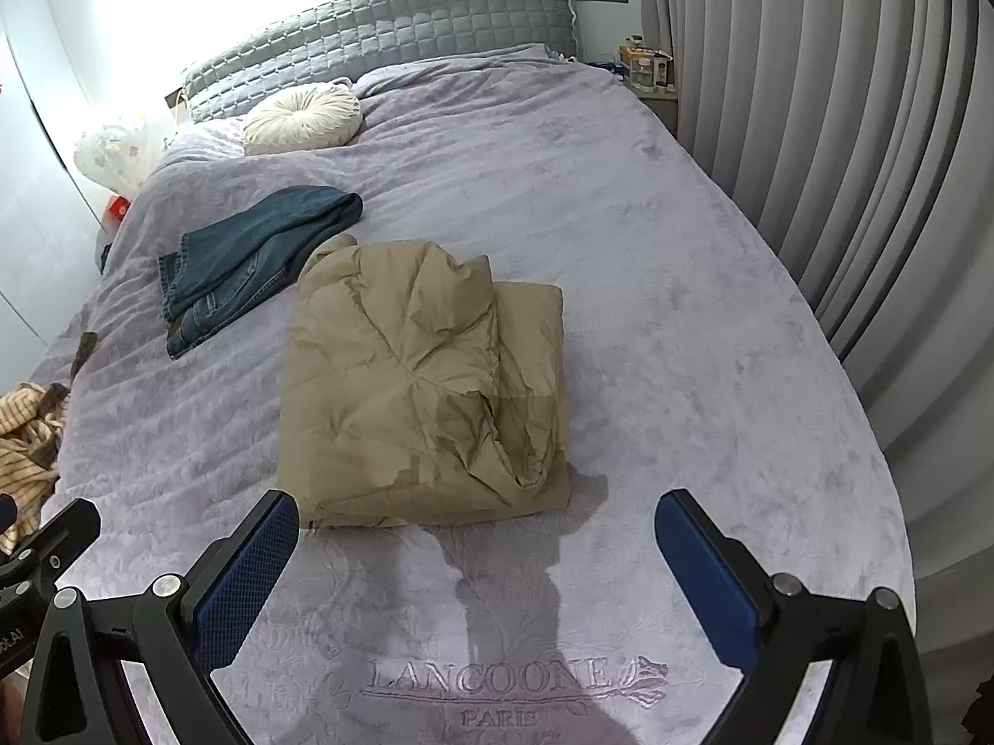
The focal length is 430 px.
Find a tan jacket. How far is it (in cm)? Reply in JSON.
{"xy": [427, 409], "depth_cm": 36.3}
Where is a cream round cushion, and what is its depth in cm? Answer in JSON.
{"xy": [308, 116], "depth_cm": 96.2}
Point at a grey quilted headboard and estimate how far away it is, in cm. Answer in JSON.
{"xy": [316, 47], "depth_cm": 115.9}
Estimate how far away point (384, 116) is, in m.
1.057
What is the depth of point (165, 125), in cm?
143.4
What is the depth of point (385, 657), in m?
0.319
